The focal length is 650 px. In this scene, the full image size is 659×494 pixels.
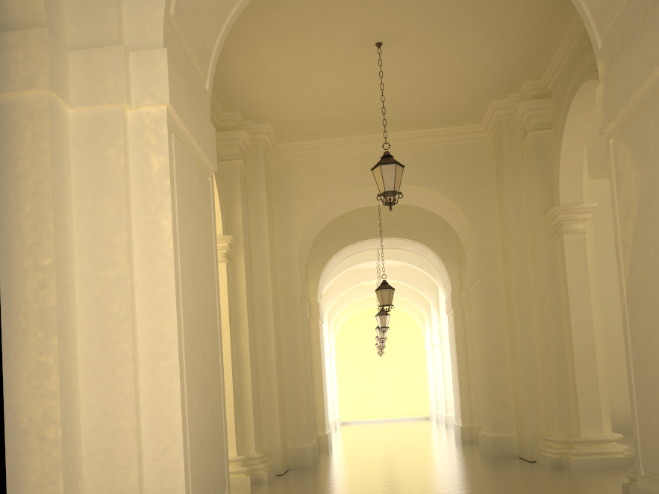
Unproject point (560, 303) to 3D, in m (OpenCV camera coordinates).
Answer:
(3.89, 0.96, 11.14)

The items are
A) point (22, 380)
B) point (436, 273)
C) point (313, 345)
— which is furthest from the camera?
point (436, 273)

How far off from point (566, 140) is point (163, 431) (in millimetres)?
8593

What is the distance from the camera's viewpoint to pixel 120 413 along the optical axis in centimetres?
445

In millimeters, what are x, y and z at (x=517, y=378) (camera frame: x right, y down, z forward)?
(3519, 2451, 12073)

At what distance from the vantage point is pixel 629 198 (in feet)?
18.5

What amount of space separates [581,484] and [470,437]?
27.8ft

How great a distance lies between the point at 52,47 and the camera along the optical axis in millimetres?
4775

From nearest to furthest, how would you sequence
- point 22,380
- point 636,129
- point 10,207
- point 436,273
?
1. point 22,380
2. point 10,207
3. point 636,129
4. point 436,273

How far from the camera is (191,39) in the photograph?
19.3ft

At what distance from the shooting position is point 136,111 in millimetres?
5051

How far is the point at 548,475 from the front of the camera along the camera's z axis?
9.40m

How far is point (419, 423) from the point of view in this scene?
29.2 meters

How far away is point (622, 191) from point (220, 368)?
3828 mm

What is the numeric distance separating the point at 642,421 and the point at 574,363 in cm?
538

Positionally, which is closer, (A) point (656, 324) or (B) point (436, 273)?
(A) point (656, 324)

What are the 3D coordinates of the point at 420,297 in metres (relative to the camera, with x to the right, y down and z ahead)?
(4.23, 2.36, 30.52)

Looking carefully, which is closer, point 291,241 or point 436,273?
point 291,241

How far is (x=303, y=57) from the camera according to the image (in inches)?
420

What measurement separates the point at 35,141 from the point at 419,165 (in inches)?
390

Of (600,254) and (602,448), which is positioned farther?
(600,254)

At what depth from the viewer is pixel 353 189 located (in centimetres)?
1371

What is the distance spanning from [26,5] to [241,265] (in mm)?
7157
